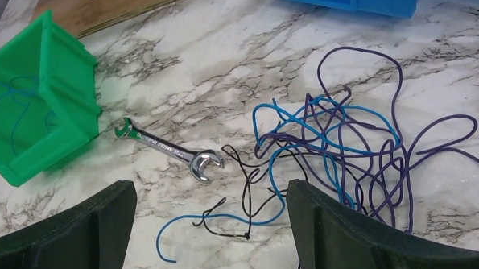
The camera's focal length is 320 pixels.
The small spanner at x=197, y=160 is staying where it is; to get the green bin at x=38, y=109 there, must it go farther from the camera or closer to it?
Closer
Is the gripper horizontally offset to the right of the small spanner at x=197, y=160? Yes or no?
Yes
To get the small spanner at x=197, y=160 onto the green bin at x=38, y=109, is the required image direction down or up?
Up
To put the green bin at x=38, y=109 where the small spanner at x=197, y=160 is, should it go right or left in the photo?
Right
